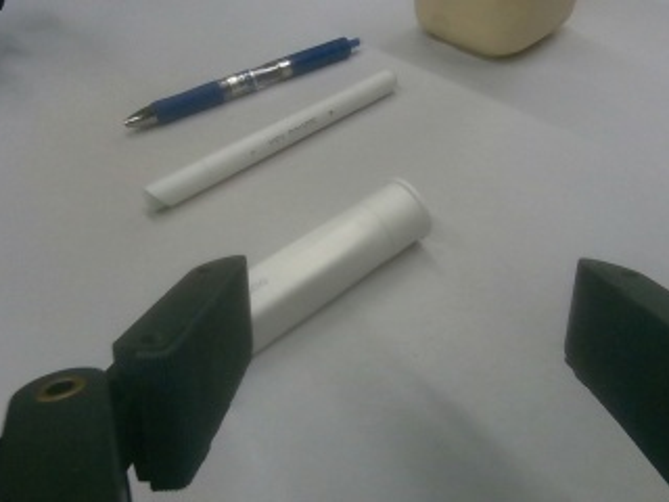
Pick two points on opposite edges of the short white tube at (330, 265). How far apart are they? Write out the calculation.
Actual span: about 2.3 cm
Edges: (308, 234), (345, 287)
Span in pixels = sqrt((345 - 308)^2 + (287 - 234)^2) = 65 px
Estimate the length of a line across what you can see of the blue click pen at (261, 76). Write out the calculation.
Actual span: about 14.6 cm
Edges: (127, 124), (358, 43)
Span in pixels = sqrt((358 - 127)^2 + (124 - 43)^2) = 245 px
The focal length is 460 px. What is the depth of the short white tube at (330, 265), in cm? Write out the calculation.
Distance = focal length * actual span / span in pixels = 460 * 2.3 / 65 = 16.3 cm
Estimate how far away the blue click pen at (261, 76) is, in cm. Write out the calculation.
Distance = focal length * actual span / span in pixels = 460 * 14.6 / 245 = 27.4 cm
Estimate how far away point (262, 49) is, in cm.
30.2
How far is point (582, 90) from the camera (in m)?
0.257
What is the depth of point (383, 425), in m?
0.140
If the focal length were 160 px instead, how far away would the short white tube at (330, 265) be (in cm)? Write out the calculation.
Distance = focal length * actual span / span in pixels = 160 * 2.3 / 65 = 5.7 cm
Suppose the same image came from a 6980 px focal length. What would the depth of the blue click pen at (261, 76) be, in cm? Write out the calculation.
Distance = focal length * actual span / span in pixels = 6980 * 14.6 / 245 = 416.0 cm
